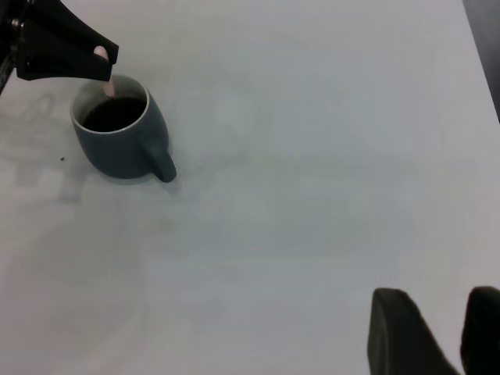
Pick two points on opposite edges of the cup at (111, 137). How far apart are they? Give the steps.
True span ≈ 9.3 cm
Opposite edges: (81, 147), (164, 121)
Span in the image = √((164 − 81)² + (147 − 121)²) = 87 px
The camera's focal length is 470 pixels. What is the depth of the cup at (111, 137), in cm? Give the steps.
Depth = focal length × true span / span in the image = 470 × 9.3 / 87 = 50.2 cm
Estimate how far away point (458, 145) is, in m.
0.576
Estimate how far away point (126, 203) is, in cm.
53.0
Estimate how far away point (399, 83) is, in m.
0.625
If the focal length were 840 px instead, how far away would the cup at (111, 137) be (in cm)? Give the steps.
Depth = focal length × true span / span in the image = 840 × 9.3 / 87 = 89.8 cm
